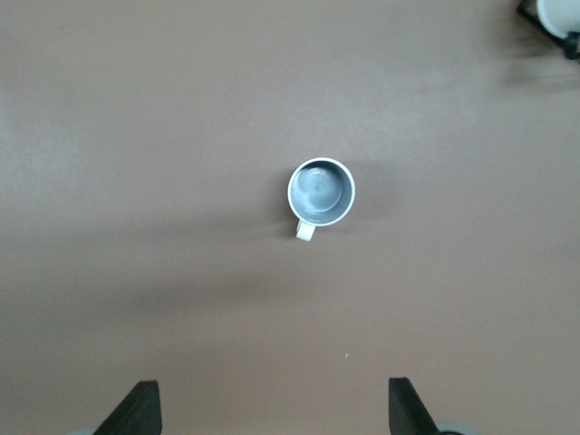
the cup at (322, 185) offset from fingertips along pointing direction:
41.0 centimeters.
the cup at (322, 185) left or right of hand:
Right.
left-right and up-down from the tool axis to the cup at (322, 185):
Right 4.5 centimeters, then up 9.5 centimeters.
